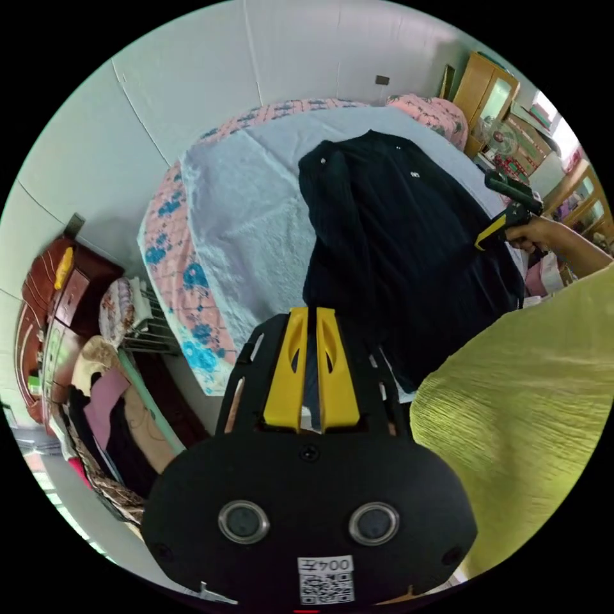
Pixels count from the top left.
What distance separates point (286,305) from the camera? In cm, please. Approximately 33.2 centimeters.
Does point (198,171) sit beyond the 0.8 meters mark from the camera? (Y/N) N.
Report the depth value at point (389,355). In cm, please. Approximately 30.3 centimeters.
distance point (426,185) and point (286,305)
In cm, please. Approximately 53.7 centimeters.
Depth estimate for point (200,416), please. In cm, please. Approximately 112.3 centimeters.
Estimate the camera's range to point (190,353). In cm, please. Approximately 33.9 centimeters.
